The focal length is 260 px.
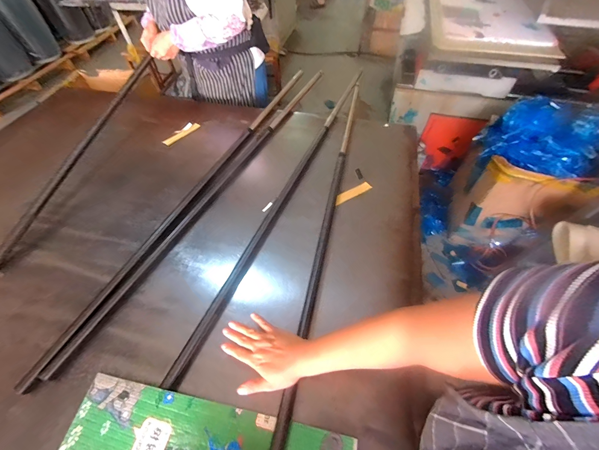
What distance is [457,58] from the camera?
3.761 ft

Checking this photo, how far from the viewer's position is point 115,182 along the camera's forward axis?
32.34 inches

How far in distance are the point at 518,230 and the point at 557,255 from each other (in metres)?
0.23

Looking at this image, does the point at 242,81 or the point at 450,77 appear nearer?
the point at 242,81

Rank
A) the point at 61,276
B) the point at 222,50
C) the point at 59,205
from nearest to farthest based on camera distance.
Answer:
1. the point at 61,276
2. the point at 59,205
3. the point at 222,50

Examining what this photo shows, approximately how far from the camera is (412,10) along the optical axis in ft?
4.58

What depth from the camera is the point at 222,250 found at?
655 millimetres

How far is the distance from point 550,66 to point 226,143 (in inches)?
48.45

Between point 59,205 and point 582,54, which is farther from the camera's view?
point 582,54

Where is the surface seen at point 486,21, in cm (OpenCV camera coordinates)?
(80.6, -87.6, 112.5)

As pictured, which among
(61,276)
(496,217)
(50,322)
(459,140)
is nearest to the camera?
(50,322)

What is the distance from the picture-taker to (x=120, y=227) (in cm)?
69.5

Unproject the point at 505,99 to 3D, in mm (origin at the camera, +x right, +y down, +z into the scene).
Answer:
(1024, -626, 1299)

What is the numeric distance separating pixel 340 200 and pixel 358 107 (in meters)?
1.81

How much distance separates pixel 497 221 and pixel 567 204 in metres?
0.25

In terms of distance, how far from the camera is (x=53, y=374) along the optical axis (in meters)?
0.51

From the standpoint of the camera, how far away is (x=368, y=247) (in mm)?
736

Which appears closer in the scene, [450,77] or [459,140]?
[450,77]

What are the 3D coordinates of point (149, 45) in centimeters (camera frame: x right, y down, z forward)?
(-53.9, -64.5, 93.9)

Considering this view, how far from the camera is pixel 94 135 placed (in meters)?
0.88

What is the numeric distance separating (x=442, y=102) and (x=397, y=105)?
237 mm

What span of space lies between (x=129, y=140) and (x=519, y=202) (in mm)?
1582

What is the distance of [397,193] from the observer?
2.487ft
